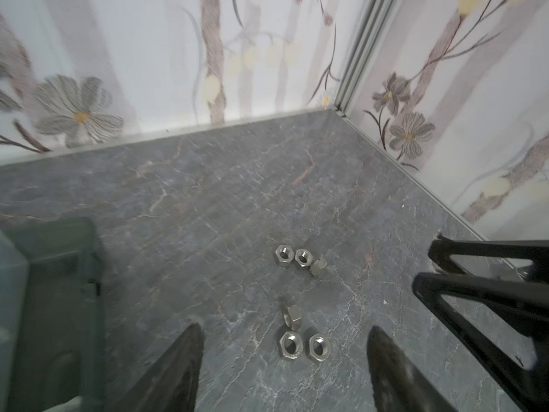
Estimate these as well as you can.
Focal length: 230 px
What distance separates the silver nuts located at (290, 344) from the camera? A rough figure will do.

24 cm

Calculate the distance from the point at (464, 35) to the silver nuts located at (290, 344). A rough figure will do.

57 cm

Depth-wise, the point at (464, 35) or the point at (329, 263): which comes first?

the point at (329, 263)

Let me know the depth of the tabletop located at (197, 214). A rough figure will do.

31 cm

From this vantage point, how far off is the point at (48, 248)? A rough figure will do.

23 cm

